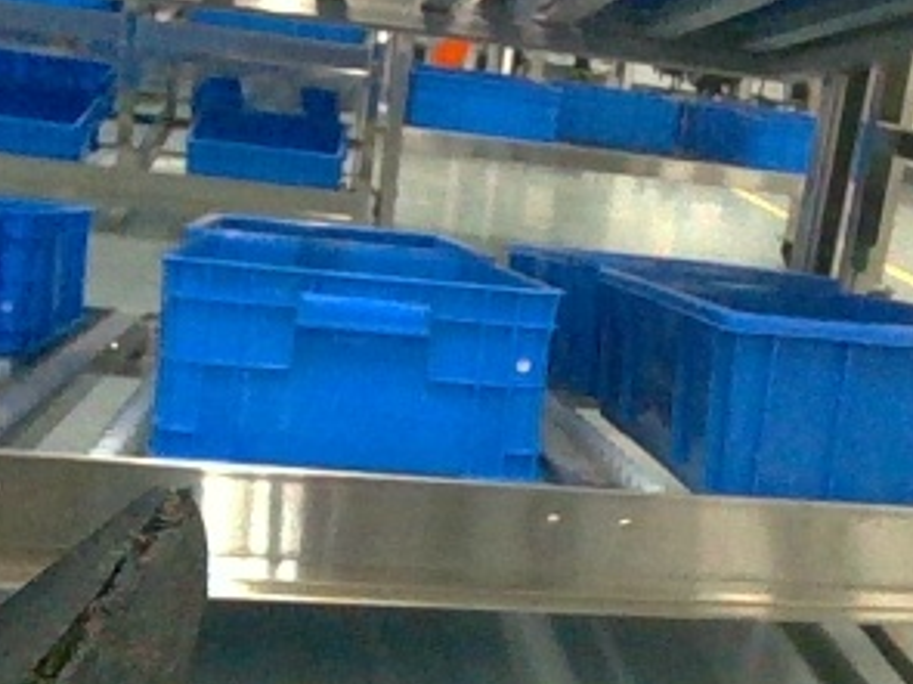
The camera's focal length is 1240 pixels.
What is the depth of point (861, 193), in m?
1.738
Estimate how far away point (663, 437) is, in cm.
119.8
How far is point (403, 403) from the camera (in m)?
0.993
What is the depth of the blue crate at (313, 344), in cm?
96.2
